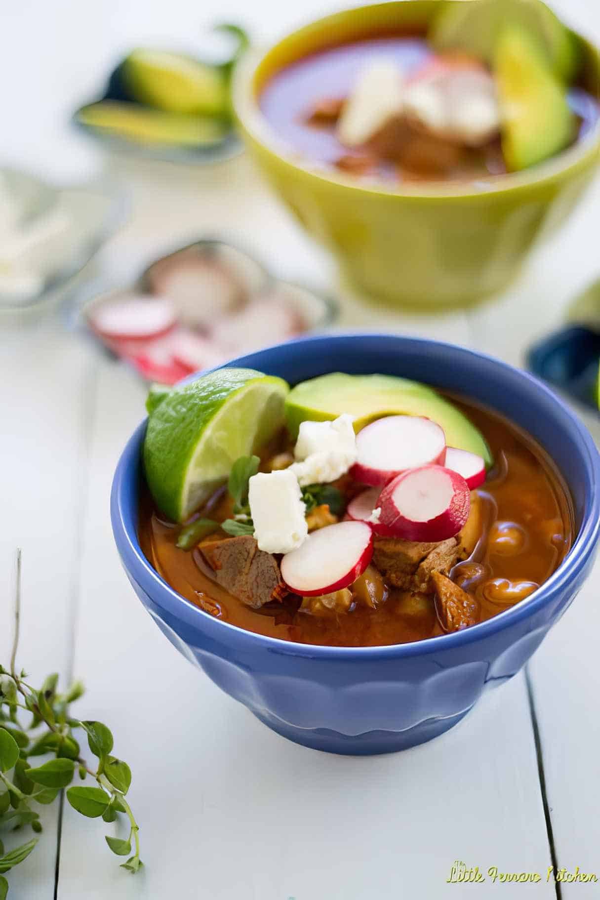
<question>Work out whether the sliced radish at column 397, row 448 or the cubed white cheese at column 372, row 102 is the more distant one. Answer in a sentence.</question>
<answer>Ranking the sliced radish at column 397, row 448 and the cubed white cheese at column 372, row 102 by depth, the farther comes out as the cubed white cheese.</answer>
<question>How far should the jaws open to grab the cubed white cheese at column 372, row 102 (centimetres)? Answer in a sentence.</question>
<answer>The breadth of the cubed white cheese at column 372, row 102 is about 1.8 centimetres.</answer>
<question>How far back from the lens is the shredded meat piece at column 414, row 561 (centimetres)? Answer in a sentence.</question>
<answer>The shredded meat piece at column 414, row 561 has a depth from the camera of 44.6 centimetres.</answer>
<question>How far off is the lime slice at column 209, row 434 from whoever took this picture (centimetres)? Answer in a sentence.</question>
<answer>From the lens, the lime slice at column 209, row 434 is about 46.0 centimetres away.</answer>
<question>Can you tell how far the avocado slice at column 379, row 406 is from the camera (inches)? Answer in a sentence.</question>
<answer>Seen from the camera, the avocado slice at column 379, row 406 lies at a depth of 19.0 inches.</answer>
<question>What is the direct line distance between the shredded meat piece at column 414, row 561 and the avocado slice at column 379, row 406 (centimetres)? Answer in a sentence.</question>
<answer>The direct distance between the shredded meat piece at column 414, row 561 and the avocado slice at column 379, row 406 works out to 5.6 centimetres.</answer>
